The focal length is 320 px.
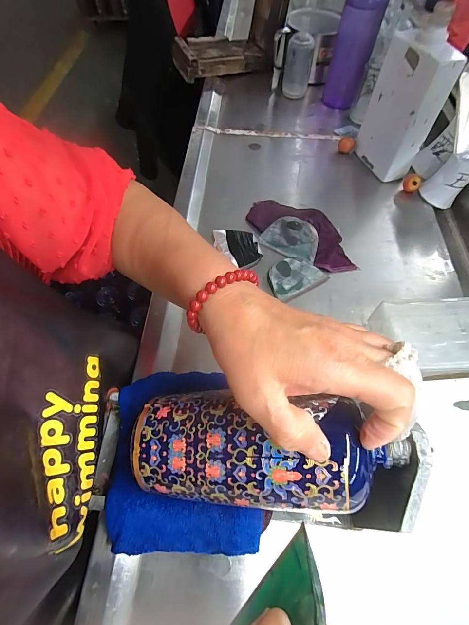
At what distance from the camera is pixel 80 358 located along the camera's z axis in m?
0.244

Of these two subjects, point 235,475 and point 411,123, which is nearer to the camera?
point 235,475

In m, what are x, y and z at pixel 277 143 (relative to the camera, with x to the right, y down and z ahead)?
(0.082, -0.320, 0.630)

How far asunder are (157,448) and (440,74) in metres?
0.564

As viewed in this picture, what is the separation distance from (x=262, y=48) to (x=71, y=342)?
0.854 meters

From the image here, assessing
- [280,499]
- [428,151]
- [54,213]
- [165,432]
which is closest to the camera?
[280,499]

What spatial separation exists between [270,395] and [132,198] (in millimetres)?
224

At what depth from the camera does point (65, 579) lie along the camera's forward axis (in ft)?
0.812

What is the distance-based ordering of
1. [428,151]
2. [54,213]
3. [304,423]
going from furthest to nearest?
[428,151]
[54,213]
[304,423]

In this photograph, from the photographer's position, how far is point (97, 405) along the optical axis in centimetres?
25.5

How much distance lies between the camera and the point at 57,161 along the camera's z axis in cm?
25.3

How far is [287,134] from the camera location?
2.095 feet

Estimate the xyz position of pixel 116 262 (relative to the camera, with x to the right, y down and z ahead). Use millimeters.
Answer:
(-117, -47, 311)

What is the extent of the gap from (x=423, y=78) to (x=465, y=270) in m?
0.273

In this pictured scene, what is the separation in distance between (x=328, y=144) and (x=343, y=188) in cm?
12.2

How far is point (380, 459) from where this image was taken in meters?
0.212

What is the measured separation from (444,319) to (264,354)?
0.287 meters

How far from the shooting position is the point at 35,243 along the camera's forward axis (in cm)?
24.1

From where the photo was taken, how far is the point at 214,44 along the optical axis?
2.597 feet

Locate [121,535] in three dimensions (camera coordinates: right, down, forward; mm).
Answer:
(-90, 180, 242)

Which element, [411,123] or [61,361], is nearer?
[61,361]

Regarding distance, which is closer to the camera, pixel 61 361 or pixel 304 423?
pixel 304 423

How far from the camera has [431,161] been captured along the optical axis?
1.834 feet
